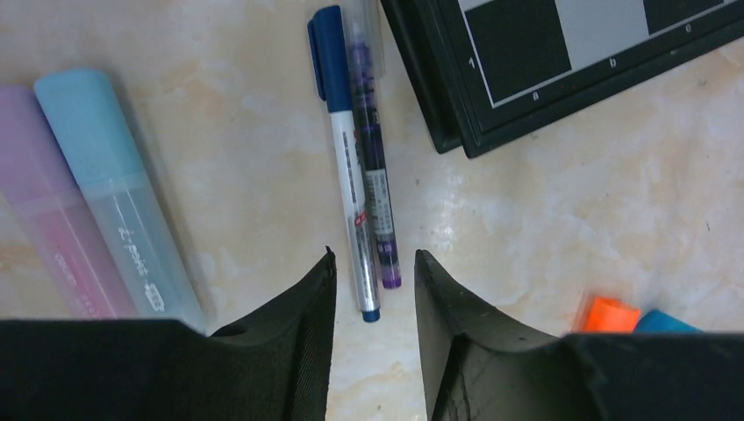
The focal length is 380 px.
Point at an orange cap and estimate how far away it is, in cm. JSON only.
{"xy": [613, 316], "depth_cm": 20.4}
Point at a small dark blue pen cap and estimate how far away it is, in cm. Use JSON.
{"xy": [326, 24], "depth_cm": 15.2}
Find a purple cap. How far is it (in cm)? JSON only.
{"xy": [34, 171], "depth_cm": 13.8}
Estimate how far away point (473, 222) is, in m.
0.193
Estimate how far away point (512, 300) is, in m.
0.207
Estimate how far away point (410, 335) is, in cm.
8.8
